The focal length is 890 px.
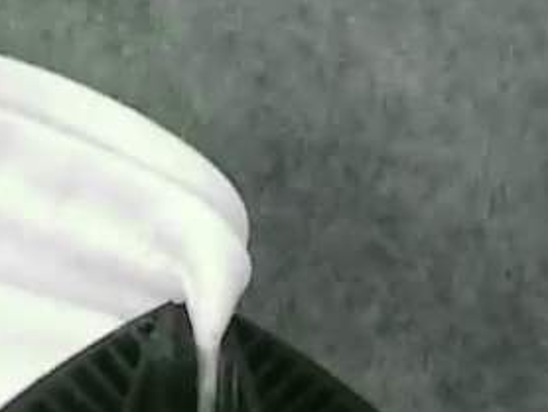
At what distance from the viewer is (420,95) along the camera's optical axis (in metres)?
0.266

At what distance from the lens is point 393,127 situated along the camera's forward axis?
26.4cm

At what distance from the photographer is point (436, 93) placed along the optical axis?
267 millimetres

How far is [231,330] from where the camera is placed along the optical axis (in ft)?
0.430

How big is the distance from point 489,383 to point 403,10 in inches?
4.60

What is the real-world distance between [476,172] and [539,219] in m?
0.026

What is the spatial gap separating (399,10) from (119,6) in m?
0.082

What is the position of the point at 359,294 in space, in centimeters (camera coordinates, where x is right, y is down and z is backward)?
(2.5, 2.6, -26.4)

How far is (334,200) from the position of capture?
0.261 meters

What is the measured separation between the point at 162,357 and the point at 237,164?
0.452ft

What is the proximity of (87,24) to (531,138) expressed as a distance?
138 millimetres

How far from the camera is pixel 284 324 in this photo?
25.9 centimetres

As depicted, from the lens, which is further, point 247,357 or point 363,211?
point 363,211

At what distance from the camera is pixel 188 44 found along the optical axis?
0.248m

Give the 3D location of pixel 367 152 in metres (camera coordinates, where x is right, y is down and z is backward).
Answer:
(0.028, -0.016, -0.263)

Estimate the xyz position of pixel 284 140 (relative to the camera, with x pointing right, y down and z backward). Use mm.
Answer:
(3, -19, -256)

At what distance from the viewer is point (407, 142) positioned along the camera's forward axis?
26.6cm

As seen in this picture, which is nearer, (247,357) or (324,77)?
(247,357)

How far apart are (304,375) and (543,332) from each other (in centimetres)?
18.1

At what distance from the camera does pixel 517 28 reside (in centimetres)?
27.3
